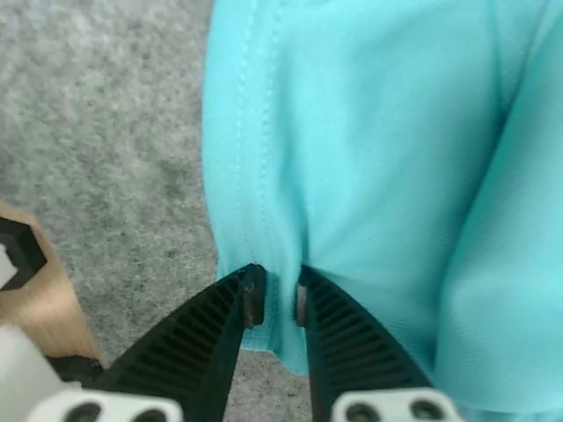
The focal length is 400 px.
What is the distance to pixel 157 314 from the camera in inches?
4.90

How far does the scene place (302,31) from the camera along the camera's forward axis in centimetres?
8.6

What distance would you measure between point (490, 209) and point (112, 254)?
0.335 ft

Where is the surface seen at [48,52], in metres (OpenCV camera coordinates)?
(-0.055, -0.037, 0.091)

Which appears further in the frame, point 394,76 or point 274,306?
point 274,306

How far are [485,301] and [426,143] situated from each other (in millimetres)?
43

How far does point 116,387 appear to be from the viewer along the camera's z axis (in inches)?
3.04

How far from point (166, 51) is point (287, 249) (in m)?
0.06

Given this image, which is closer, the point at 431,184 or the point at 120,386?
the point at 120,386

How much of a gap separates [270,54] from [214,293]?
2.43 inches

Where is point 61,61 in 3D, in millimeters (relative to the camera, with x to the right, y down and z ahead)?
(-53, -35, 92)

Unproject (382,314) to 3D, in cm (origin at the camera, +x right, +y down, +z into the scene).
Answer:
(2.8, 3.1, 11.9)

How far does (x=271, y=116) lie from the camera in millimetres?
94

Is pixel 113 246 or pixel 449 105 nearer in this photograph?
pixel 449 105

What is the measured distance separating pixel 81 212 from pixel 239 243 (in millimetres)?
44

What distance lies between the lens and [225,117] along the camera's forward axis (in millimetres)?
94

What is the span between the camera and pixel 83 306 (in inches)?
4.82

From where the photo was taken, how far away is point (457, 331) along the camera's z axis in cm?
10.7

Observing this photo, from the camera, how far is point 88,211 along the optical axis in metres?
0.11

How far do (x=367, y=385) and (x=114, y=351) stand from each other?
8.9 centimetres

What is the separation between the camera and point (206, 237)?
113 millimetres
